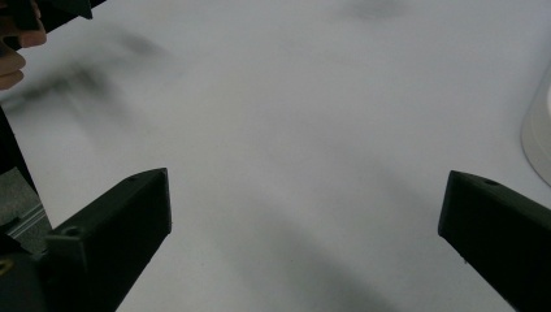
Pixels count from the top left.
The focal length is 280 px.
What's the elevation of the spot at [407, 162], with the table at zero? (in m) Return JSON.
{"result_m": 0.000}
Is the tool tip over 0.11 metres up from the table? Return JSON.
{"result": false}
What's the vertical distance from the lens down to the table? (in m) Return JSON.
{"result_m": 0.161}
